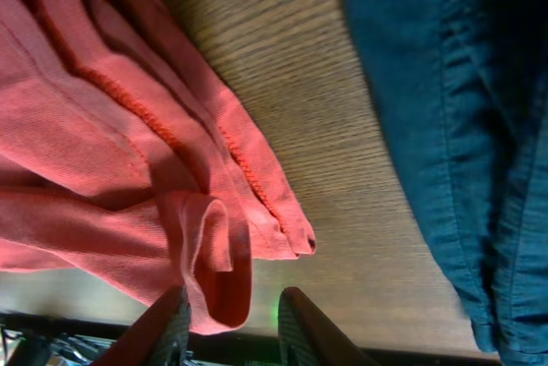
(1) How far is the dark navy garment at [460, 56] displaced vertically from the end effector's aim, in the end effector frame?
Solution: 6.6 cm up
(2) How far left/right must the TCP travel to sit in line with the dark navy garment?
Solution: 5.6 cm right
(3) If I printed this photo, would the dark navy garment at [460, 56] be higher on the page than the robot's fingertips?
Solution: yes
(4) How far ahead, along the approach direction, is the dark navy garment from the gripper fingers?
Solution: 1.4 cm
